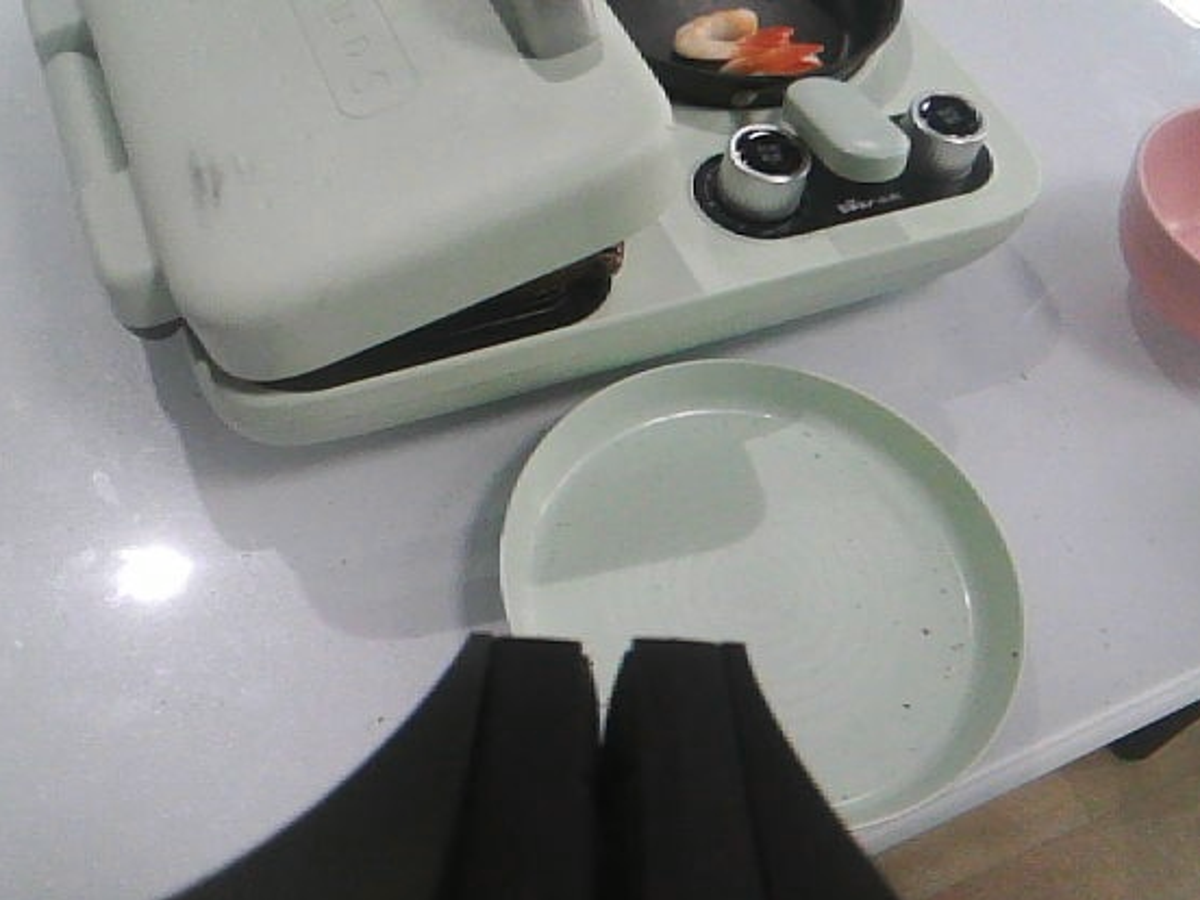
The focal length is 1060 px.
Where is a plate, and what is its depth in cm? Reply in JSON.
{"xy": [716, 501], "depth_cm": 40.7}
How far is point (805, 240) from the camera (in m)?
0.413
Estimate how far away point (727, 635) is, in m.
0.378
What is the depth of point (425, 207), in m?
0.321
